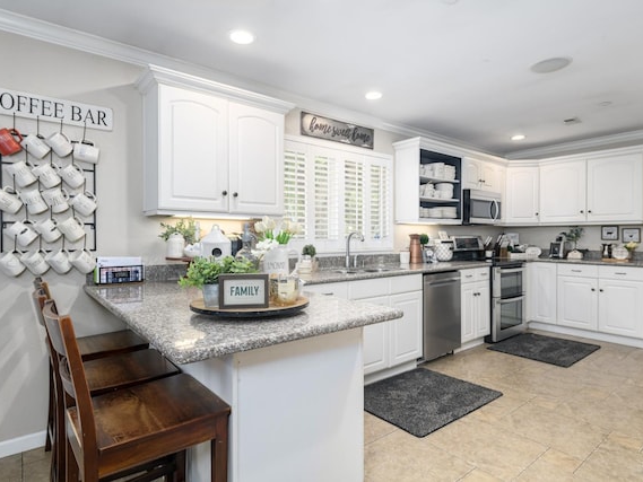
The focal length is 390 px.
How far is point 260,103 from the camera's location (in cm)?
295

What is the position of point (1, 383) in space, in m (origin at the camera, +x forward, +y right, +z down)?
(2.25, -1.88, 0.84)

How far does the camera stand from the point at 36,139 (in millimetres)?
2308

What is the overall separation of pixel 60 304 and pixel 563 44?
147 inches

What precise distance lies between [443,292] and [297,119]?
7.20 feet

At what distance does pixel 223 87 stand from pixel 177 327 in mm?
1953

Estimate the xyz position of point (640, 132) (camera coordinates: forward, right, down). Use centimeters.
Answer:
(477, 392, -134)

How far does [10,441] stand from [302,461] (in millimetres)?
1960

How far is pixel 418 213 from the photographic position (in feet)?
14.1

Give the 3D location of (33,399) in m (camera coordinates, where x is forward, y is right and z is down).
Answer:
(2.34, -1.76, 0.96)

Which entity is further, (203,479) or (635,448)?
(635,448)

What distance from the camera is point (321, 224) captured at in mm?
3766

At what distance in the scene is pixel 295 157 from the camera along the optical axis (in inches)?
141

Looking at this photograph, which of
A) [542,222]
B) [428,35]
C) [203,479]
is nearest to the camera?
[203,479]

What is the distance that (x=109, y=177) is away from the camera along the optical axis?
2618 millimetres

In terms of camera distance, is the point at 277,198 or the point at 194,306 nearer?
the point at 194,306

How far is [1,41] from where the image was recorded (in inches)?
89.1

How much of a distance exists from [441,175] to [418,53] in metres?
2.00

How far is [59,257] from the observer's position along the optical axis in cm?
237

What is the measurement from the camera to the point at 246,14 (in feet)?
7.46

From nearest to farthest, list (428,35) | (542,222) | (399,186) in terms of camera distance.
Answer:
(428,35) → (399,186) → (542,222)

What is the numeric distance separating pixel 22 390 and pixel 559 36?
4037 millimetres

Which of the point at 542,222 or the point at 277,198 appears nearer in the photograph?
the point at 277,198
